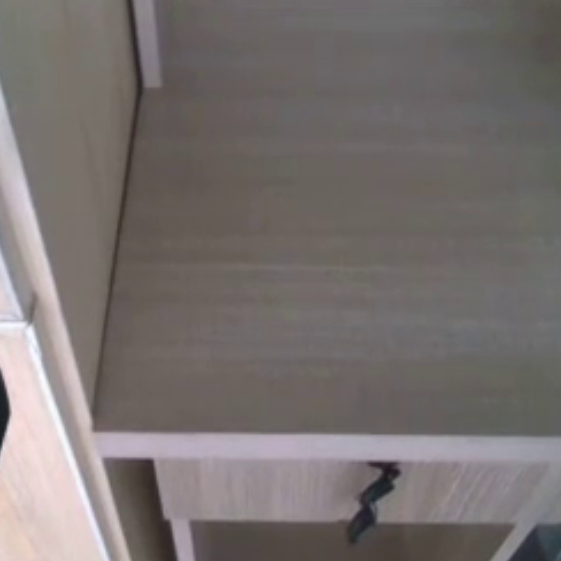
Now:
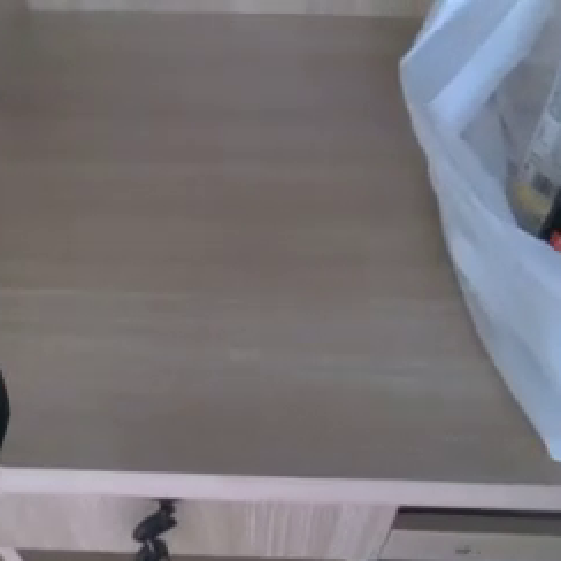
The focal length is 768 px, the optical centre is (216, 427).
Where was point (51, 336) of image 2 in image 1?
[266, 308]
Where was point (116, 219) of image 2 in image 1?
[302, 195]
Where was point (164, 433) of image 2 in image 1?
[397, 398]
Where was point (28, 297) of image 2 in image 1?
[234, 271]
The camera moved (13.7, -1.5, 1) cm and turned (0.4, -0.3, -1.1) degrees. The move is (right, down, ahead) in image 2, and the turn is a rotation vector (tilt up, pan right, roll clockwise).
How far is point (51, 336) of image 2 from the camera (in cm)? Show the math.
In image 1: (266, 308)
Lens distortion: small
Without the rotation = (266, 308) rotated by (-0.4, 0.3, 1.1) degrees = (272, 314)
Parallax in x = 272 - 51 = 221 px
Pixels from centre = 272 - 216 = 56 px
Depth = (focal length * move right - pixels from centre * move ahead) / parallax = (768 * 13.7 - 56 * 1) / 221 = (10521.6 - 56) / 221 = 10465.6 / 221 = 47.4 cm
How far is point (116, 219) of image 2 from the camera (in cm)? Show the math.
In image 1: (302, 195)
Lens distortion: small
Without the rotation = (302, 195) rotated by (-0.4, 0.3, 1.1) degrees = (310, 202)
Parallax in x = 310 - 116 = 194 px
Pixels from centre = 310 - 216 = 94 px
Depth = (focal length * move right - pixels from centre * move ahead) / parallax = (768 * 13.7 - 94 * 1) / 194 = (10521.6 - 94) / 194 = 10427.6 / 194 = 53.8 cm
